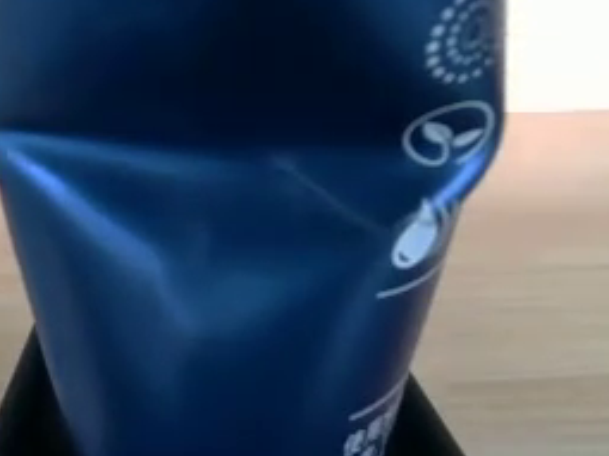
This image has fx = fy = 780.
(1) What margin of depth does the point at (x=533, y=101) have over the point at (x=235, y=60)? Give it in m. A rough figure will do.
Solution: 0.39 m
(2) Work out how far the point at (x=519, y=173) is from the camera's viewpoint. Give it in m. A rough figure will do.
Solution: 0.41 m
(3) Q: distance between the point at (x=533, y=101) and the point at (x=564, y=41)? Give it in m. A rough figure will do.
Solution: 0.03 m
